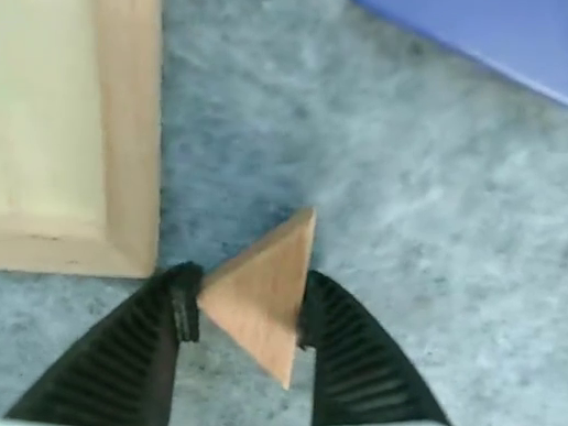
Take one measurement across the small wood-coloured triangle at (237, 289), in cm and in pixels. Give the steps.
Actual span ≈ 2.2 cm
Edge pixels: (201, 284), (301, 299)
Span in pixels = sqrt((301 - 201)^2 + (299 - 284)^2) = 101 px
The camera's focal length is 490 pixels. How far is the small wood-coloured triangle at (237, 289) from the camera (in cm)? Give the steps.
Distance from the camera = focal length * actual span / span in pixels = 490 * 2.2 / 101 = 10.7 cm
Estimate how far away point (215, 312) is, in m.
0.108
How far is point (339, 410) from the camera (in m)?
0.082
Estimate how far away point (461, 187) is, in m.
0.107
